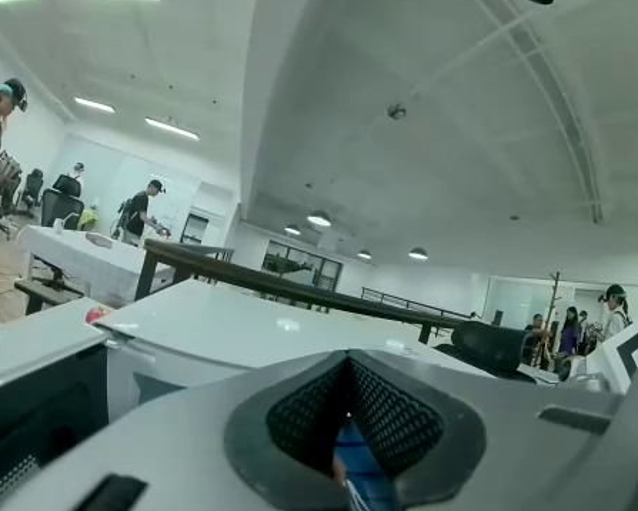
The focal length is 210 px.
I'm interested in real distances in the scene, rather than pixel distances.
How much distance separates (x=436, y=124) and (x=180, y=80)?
4278 mm

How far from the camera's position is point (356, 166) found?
3.965 metres

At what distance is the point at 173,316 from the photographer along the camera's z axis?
182 millimetres

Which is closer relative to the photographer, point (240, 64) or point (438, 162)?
point (240, 64)

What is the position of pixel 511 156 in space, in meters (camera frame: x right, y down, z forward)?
(2.842, -1.488, 2.309)

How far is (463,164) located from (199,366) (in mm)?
4063

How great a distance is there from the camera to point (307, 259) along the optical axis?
20.568 feet

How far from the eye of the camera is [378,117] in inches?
106.10

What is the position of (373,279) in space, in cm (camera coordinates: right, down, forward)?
(156.8, 69.2, 609.8)

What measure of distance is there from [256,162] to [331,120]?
145.4 centimetres

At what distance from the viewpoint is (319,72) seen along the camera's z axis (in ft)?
7.303

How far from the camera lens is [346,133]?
3.227m

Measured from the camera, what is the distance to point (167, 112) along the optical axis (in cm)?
369.0

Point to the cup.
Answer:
(361, 487)

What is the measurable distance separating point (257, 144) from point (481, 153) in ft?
10.371

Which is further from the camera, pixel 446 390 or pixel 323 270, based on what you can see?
pixel 323 270

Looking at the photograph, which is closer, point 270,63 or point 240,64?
point 270,63

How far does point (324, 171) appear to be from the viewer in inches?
172.67
